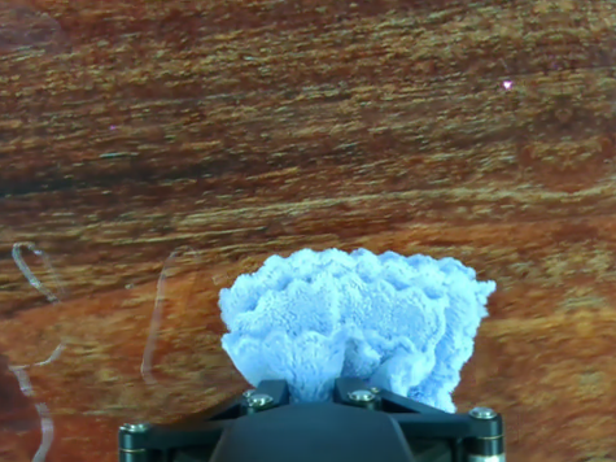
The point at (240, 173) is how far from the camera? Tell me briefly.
About 28.3 cm.

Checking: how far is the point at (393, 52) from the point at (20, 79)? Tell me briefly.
approx 17.8 cm

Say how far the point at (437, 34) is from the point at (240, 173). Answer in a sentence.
They're about 11.6 cm apart.

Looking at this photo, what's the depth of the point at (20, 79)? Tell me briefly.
Roughly 28.2 cm.

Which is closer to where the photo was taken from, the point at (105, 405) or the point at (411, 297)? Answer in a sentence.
Pretty sure it's the point at (411, 297).

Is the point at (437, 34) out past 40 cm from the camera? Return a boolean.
False

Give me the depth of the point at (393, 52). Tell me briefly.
28.2 cm or so.

